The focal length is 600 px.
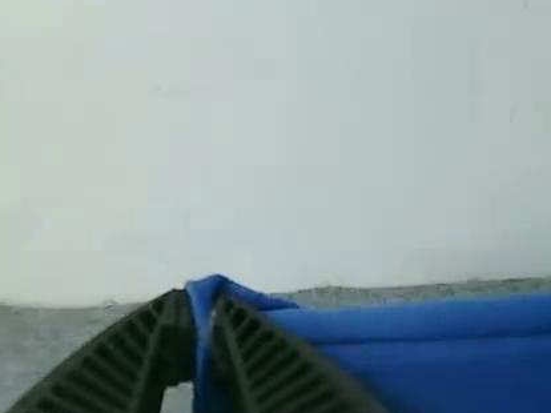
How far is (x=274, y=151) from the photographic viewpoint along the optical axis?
1.352 feet

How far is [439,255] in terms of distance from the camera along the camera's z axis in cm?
42.4

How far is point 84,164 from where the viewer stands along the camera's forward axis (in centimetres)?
42.5

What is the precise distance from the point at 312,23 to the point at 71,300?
29.2 centimetres

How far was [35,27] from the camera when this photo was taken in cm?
36.9

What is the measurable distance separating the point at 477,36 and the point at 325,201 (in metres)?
0.138

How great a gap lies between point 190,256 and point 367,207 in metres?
0.134

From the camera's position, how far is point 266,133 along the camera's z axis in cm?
40.6

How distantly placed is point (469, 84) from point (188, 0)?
178 millimetres

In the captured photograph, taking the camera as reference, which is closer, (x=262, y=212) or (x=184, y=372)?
(x=184, y=372)

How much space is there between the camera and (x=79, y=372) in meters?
0.099

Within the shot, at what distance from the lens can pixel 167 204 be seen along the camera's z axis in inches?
17.00

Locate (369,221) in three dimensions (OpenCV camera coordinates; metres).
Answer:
(0.064, 0.010, 0.422)

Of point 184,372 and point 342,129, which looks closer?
point 184,372

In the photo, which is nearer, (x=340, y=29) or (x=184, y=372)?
(x=184, y=372)

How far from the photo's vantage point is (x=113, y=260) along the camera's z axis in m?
0.460

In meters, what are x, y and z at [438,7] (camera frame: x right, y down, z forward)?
(0.092, -0.113, 0.356)

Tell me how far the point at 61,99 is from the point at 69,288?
0.163 metres

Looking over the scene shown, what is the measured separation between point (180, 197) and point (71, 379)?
0.335 m

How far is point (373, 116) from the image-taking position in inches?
15.74

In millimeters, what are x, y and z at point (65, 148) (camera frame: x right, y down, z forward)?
(-149, -41, 419)
